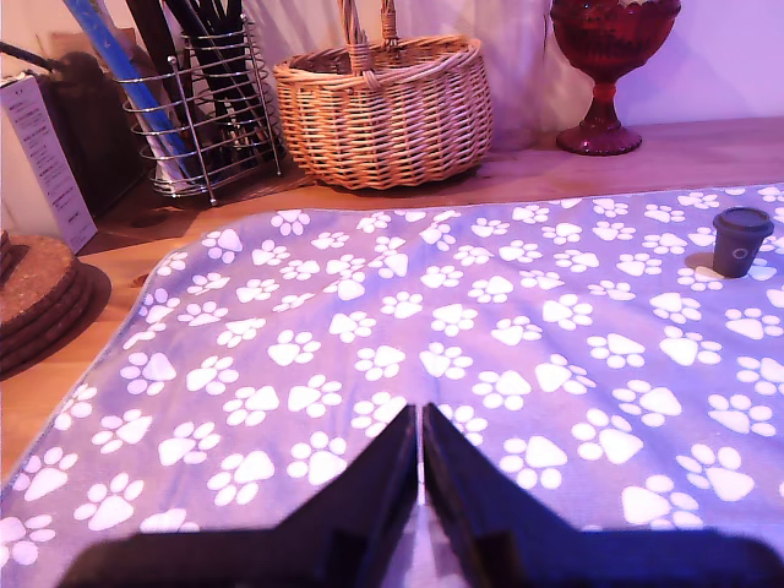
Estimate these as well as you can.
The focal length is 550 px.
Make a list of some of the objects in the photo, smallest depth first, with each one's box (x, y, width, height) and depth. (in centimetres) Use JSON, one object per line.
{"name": "paw print blanket", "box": [0, 185, 784, 402], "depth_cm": 33.1}
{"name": "small black cup", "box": [713, 207, 61, 71], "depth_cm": 36.7}
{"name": "round cork coaster", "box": [0, 282, 92, 92], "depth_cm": 38.1}
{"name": "round cork coaster", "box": [0, 271, 89, 85], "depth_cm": 40.2}
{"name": "round cork coaster", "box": [0, 236, 77, 101], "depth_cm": 42.3}
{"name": "white box", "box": [0, 75, 97, 179], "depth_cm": 47.5}
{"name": "wicker basket", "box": [274, 0, 218, 189], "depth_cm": 51.4}
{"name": "black utensil", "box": [126, 0, 61, 126], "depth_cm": 52.7}
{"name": "red glass goblet", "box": [551, 0, 130, 156], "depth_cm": 54.9}
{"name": "metal wire utensil holder", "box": [118, 15, 165, 191], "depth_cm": 61.5}

